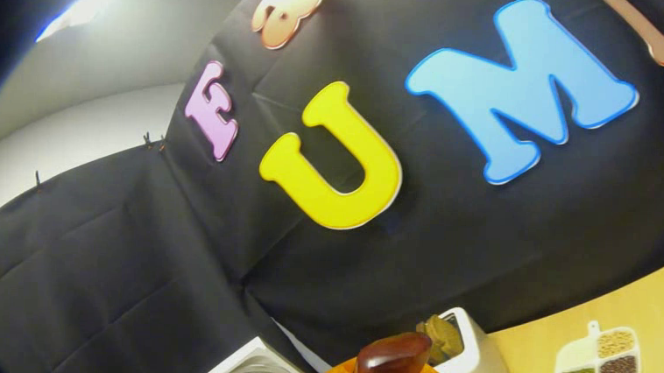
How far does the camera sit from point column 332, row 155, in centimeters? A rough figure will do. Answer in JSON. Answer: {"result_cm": 62}
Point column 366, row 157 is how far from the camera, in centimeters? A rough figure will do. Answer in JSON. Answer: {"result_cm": 57}
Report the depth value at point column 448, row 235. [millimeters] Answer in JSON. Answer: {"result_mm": 514}
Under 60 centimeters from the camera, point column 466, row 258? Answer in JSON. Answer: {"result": true}
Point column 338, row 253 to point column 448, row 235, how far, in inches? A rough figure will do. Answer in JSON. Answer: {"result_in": 11}
